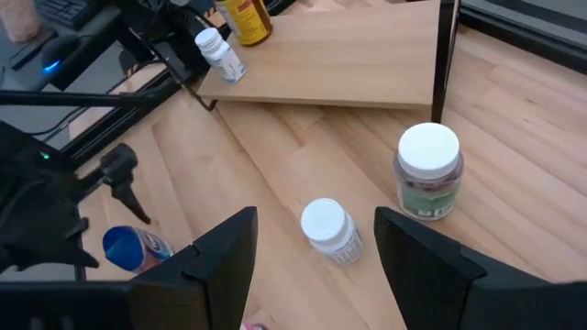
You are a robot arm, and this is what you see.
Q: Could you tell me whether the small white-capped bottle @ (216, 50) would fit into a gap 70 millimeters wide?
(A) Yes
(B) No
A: A
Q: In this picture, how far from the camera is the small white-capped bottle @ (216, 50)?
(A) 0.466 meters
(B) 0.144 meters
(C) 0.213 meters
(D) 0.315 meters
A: A
